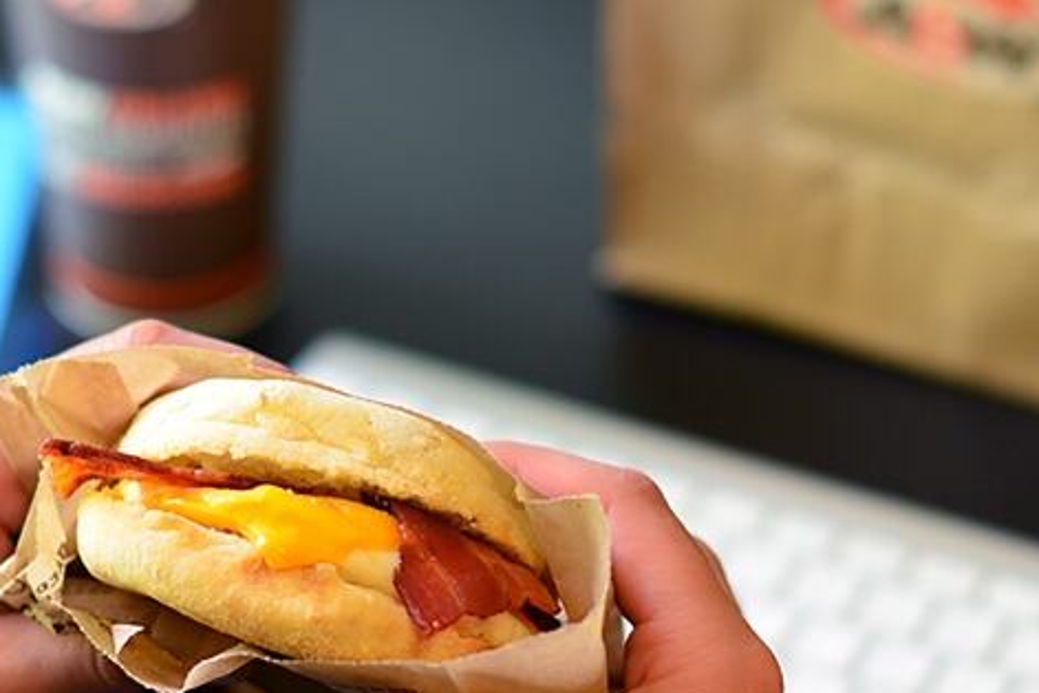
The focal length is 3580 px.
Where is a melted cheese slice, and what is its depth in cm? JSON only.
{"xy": [287, 526], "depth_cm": 70.7}
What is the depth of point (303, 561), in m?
0.704
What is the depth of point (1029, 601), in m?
0.968
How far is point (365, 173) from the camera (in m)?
1.174
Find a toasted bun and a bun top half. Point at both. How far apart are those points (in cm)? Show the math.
Toasted bun: pixel (261, 592), depth ≈ 69.8 cm
Bun top half: pixel (334, 451), depth ≈ 71.7 cm
Gap across the image ≈ 3.1 cm
Depth gap = 71.7 - 69.8 = 1.9 cm
Straight-line distance = √(gap across the image² + depth gap²) = √(3.1² + 1.9²) = 3.6 cm
